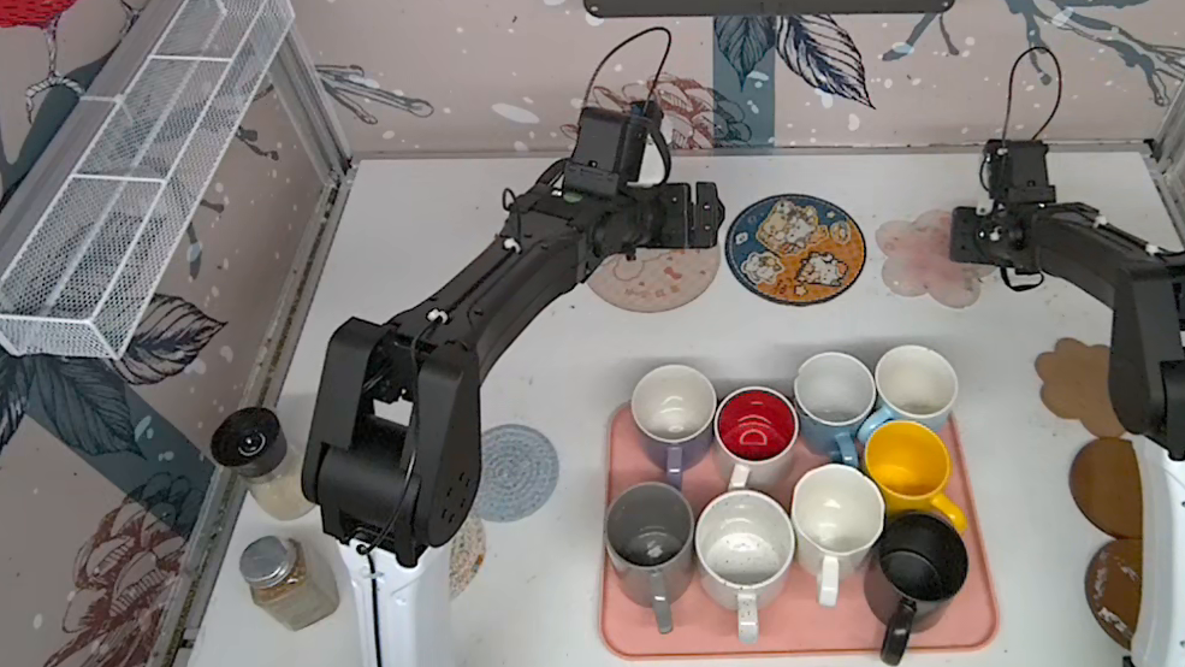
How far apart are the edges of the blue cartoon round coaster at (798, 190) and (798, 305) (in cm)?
17.1
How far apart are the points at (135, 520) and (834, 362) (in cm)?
70.6
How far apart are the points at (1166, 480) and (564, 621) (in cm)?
55.3
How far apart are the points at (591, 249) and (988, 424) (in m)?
0.526
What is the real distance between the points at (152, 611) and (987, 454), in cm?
87.0
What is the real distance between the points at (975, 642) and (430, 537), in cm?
54.6
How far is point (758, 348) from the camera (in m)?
1.036
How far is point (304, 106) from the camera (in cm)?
117.8
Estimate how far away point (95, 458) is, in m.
0.802
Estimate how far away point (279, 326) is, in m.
1.113
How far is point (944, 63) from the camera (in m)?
1.173
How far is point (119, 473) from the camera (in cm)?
83.5
